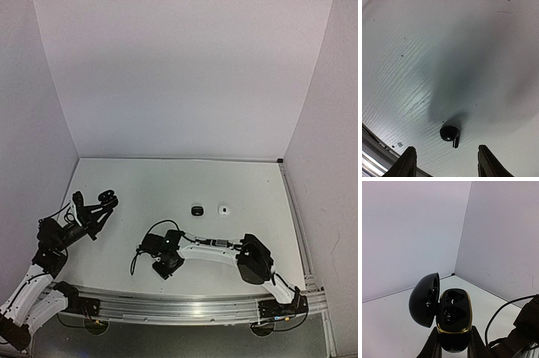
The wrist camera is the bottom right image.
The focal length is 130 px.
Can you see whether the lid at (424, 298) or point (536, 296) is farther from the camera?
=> I think point (536, 296).
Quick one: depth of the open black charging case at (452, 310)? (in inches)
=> Roughly 3.2in.
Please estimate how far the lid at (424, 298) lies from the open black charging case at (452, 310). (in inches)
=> approx 0.8in
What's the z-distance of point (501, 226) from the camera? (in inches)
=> 30.3in.
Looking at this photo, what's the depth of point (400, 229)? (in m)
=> It's 0.576m away.
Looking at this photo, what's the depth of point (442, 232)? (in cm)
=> About 81.5cm from the camera.
